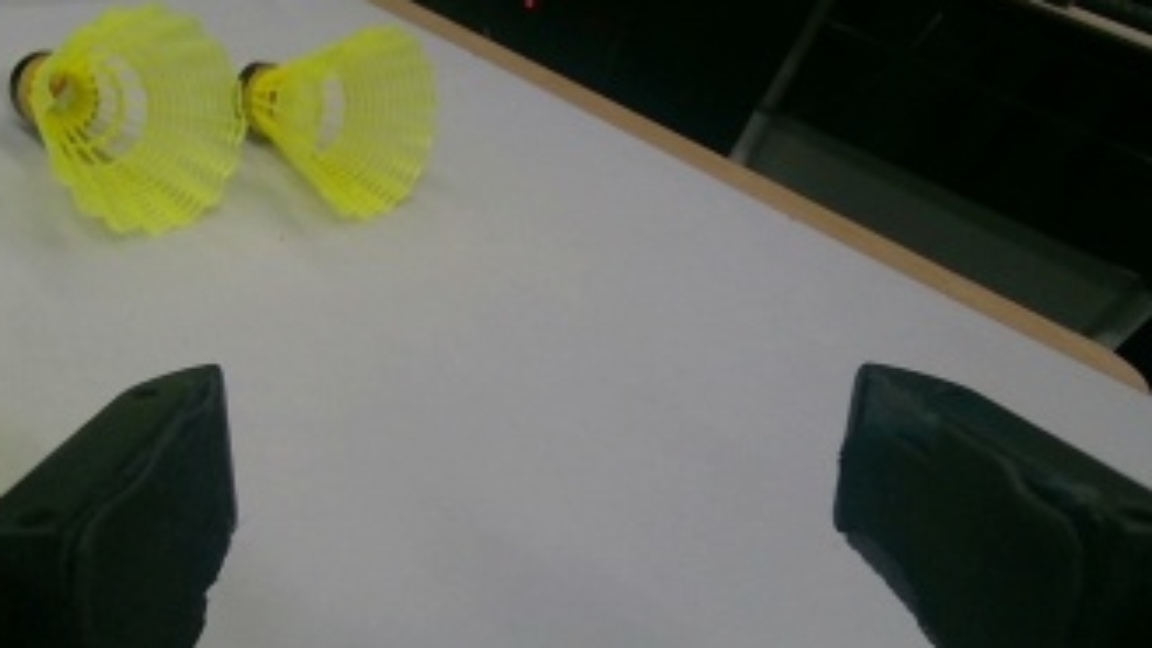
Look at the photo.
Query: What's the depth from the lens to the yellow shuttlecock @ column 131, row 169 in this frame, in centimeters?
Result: ~24.5 centimetres
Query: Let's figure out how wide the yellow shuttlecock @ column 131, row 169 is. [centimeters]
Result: ~6.1 centimetres
